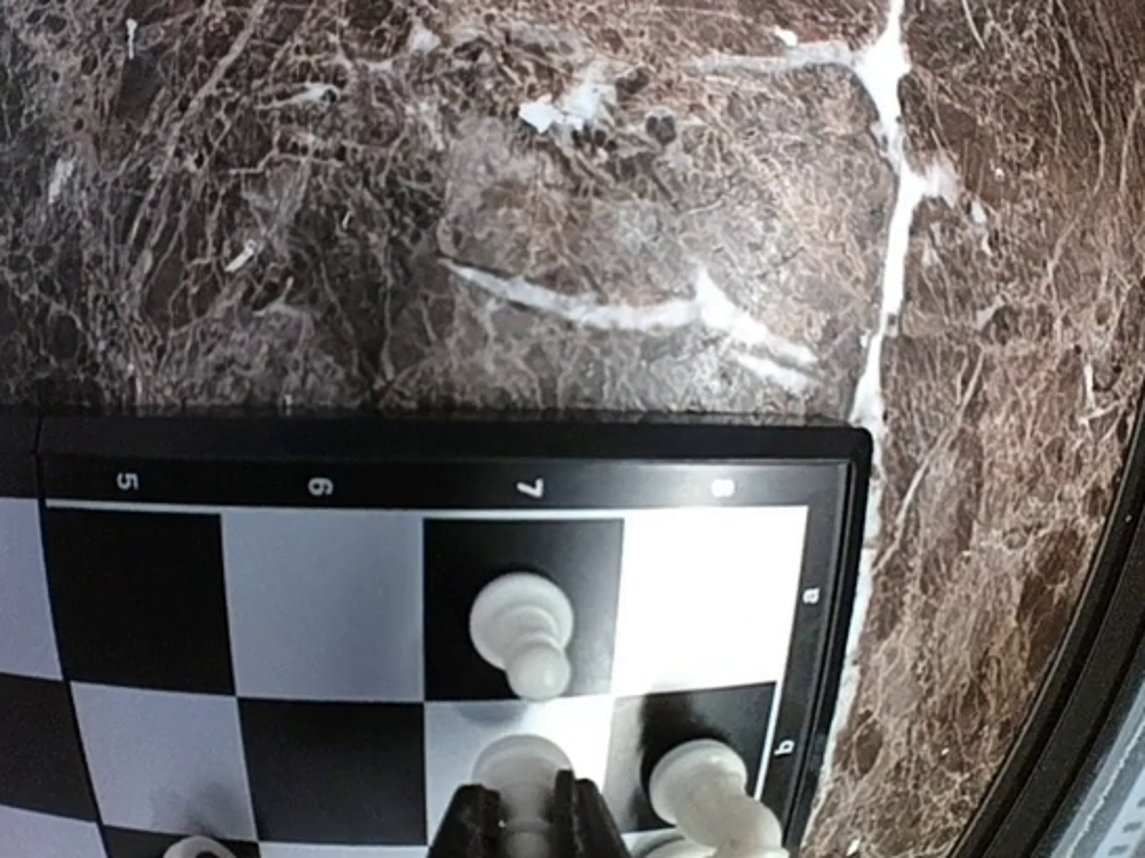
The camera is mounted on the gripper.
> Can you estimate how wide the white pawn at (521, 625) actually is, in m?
0.015 meters.
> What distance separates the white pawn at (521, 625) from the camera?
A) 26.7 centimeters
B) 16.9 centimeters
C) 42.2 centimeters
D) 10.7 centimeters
D) 10.7 centimeters
